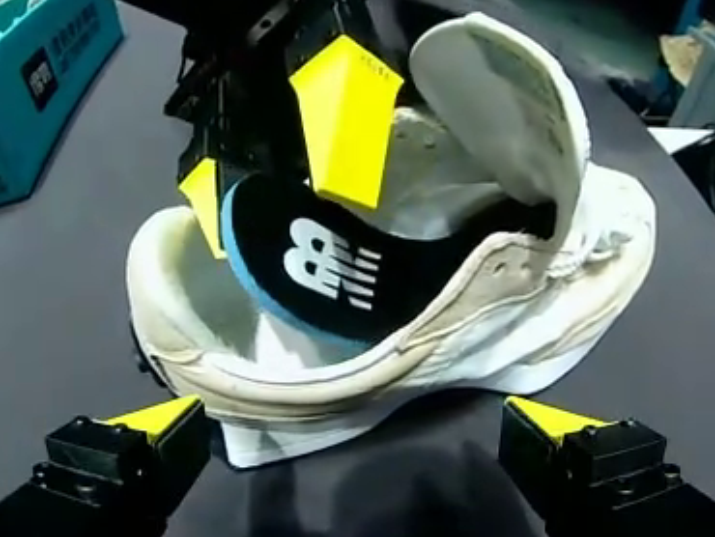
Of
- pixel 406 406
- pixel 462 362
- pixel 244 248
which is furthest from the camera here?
pixel 406 406

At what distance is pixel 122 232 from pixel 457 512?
27.8cm

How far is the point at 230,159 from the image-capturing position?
0.131 metres

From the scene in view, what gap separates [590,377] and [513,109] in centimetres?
16.5

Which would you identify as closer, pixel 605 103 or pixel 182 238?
pixel 182 238

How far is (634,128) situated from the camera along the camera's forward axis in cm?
33.6

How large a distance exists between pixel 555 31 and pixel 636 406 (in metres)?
2.867

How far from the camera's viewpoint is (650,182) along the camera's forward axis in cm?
29.1

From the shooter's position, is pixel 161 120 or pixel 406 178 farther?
pixel 161 120

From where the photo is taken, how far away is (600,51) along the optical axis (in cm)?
209.0

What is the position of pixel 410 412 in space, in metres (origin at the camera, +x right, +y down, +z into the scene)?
(0.026, 0.073, 0.197)

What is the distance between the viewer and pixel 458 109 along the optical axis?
136 millimetres

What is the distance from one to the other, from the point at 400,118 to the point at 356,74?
0.163ft

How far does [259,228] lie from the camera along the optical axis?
0.341ft

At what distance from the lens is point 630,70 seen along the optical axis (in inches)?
77.65

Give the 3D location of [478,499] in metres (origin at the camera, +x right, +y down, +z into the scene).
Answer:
(0.057, 0.113, 0.170)

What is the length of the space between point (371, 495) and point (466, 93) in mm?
176

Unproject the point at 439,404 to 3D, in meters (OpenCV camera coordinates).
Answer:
(0.041, 0.070, 0.198)

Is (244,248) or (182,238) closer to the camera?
(244,248)

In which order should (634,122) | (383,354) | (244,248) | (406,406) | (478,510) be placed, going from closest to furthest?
(244,248) < (383,354) < (478,510) < (406,406) < (634,122)

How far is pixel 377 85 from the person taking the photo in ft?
0.334

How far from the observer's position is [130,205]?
10.96 inches

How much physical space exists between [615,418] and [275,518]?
0.616ft
